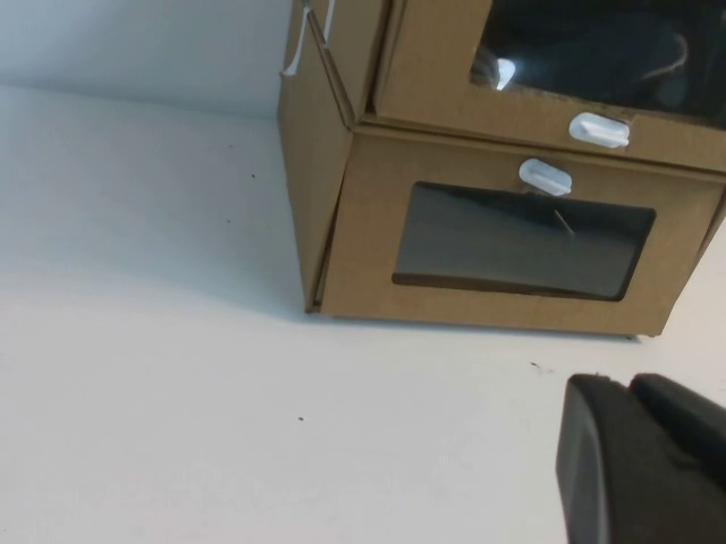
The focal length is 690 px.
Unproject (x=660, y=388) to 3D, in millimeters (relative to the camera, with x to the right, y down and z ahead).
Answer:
(47, 17, 108)

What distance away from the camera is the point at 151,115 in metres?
0.700

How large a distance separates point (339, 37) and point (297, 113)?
147 mm

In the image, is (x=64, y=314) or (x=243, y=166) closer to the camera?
(x=64, y=314)

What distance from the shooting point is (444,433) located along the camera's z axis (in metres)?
0.414

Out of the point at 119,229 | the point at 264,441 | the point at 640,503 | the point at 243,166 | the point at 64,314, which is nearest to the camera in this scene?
the point at 640,503

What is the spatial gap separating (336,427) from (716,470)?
1.071 ft

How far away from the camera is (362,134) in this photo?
40.2cm

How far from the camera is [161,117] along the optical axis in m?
0.700

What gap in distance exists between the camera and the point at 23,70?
27.00 inches

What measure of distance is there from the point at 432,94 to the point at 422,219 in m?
0.092

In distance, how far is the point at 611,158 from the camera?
0.433 meters

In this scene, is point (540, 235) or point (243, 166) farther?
point (243, 166)

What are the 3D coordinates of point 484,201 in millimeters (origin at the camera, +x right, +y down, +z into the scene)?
(84, -52, 448)

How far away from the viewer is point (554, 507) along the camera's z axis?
1.265 ft

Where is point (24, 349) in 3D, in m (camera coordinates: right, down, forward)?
(-0.191, 0.040, 0.400)

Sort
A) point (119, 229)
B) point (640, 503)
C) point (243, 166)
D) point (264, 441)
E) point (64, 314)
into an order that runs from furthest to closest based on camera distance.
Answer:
point (243, 166) → point (119, 229) → point (64, 314) → point (264, 441) → point (640, 503)

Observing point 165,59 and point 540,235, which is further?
point 165,59

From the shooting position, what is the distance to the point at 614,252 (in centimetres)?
49.0

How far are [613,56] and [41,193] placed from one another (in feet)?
1.382

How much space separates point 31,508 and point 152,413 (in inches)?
3.10

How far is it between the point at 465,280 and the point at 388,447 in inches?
5.68

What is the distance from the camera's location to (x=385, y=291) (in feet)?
1.543
